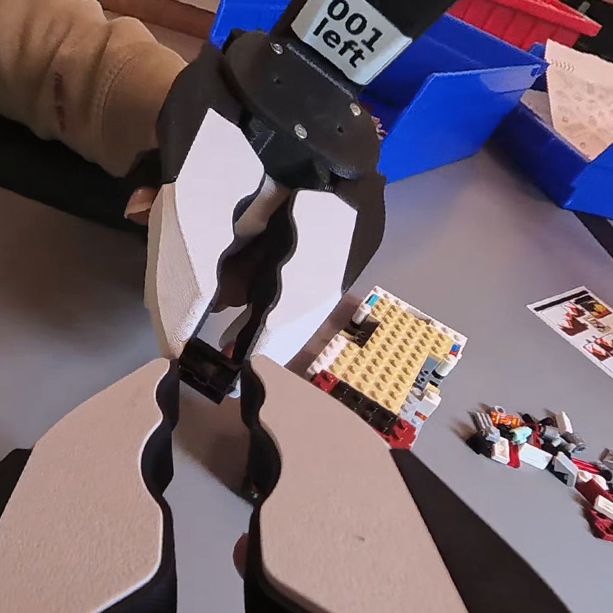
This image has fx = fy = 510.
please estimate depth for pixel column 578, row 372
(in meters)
about 0.393m
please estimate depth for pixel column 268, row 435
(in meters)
about 0.096m
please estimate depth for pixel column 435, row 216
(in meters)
about 0.516m
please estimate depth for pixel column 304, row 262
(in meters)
about 0.180m
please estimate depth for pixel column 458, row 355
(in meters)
about 0.323m
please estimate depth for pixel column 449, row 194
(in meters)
about 0.569m
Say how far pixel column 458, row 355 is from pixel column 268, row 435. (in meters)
about 0.246m
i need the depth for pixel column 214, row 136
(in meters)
about 0.183m
